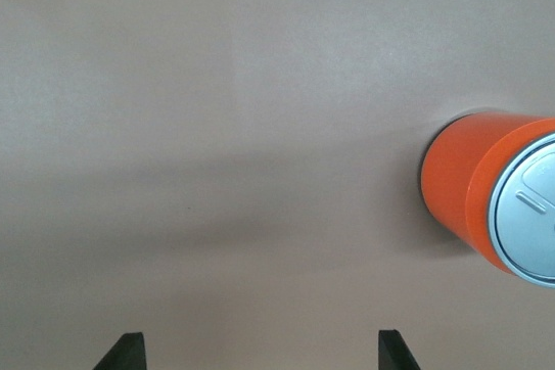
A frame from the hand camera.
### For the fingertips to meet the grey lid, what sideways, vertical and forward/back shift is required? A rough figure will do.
11 inches to the right, 1 inch up and 9 inches forward, relative to the hand.

